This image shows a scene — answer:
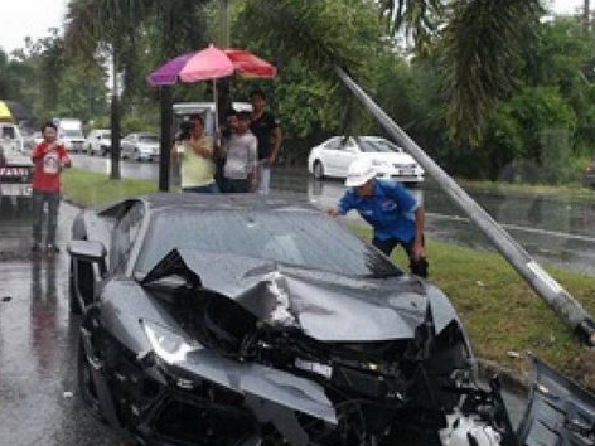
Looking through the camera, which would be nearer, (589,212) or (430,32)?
(430,32)

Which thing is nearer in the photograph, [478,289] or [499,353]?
[499,353]

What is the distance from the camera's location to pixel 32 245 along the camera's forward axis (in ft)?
38.9

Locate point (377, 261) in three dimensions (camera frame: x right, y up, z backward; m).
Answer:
(0.51, -0.24, -5.68)

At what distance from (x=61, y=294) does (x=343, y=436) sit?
5283 millimetres

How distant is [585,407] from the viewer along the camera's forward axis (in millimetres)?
4265

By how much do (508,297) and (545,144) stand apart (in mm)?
22796

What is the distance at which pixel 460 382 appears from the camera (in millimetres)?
4694

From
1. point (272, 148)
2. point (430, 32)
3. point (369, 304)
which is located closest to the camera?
point (369, 304)

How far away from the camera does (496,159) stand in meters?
31.5

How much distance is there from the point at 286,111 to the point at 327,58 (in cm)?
2473

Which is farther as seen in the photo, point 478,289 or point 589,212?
point 589,212

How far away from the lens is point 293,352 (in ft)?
13.9

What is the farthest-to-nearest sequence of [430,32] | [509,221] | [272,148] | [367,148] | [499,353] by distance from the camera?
[367,148], [509,221], [272,148], [430,32], [499,353]

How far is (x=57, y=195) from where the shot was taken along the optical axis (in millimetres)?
11130

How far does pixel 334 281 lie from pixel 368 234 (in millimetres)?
7688

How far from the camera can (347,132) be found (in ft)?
35.7

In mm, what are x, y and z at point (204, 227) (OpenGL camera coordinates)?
(-581, -28, -5586)

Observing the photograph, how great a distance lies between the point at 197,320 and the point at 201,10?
11.0m

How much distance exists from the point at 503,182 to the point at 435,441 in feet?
86.5

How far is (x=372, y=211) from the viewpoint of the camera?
7341 millimetres

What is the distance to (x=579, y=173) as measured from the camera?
94.5ft

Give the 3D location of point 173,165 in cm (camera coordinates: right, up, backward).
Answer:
(-459, 212, -3292)
